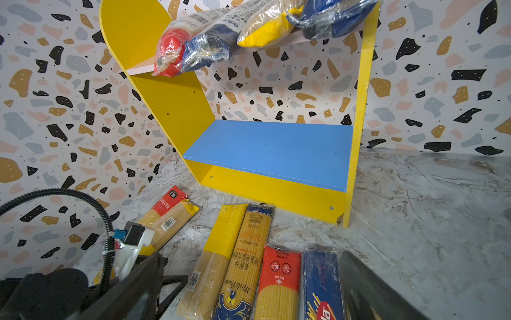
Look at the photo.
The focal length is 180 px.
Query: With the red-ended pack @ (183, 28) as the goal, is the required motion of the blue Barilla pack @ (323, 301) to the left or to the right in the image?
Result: left
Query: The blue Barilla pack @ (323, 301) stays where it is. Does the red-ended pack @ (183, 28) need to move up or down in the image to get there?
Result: down
